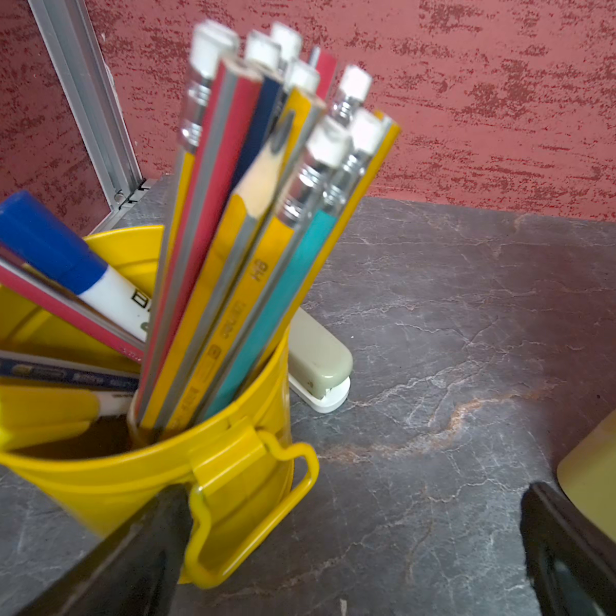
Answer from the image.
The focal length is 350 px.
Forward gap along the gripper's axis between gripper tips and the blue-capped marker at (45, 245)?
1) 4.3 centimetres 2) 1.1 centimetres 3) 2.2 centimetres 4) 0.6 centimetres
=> 1) 4.3 centimetres
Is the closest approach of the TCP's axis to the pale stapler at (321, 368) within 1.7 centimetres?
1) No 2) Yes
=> 1) No
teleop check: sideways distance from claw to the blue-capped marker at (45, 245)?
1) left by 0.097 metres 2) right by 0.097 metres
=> 1) left by 0.097 metres
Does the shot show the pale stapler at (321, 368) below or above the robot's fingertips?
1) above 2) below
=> 1) above
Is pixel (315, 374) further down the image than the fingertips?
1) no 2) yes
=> 1) no
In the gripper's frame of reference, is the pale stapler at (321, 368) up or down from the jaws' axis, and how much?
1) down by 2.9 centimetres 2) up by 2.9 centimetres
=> 1) down by 2.9 centimetres
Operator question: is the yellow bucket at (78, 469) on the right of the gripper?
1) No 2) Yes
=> 1) No
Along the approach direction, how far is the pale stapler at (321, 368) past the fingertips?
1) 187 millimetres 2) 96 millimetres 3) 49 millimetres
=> 2) 96 millimetres
